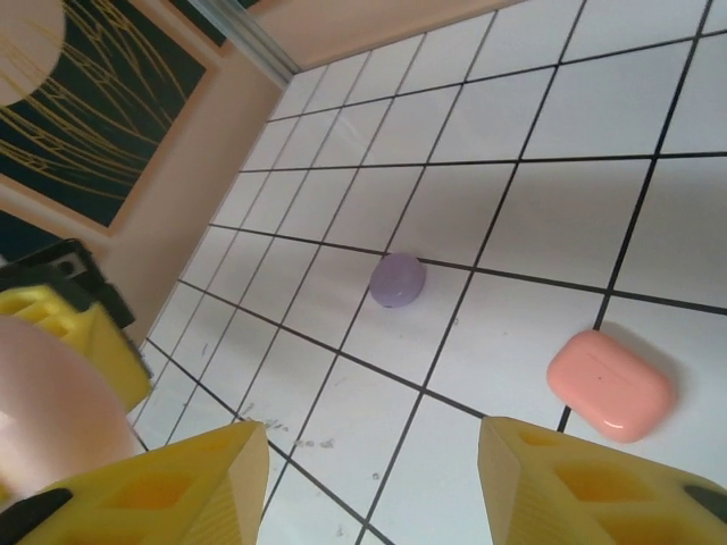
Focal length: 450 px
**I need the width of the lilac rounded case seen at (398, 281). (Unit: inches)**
I'd estimate 1.9 inches.

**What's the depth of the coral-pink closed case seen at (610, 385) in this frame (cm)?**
23.3 centimeters, roughly.

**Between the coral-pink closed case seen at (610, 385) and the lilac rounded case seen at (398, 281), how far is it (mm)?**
180 millimeters

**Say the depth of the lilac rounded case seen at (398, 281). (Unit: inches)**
14.6 inches, roughly.

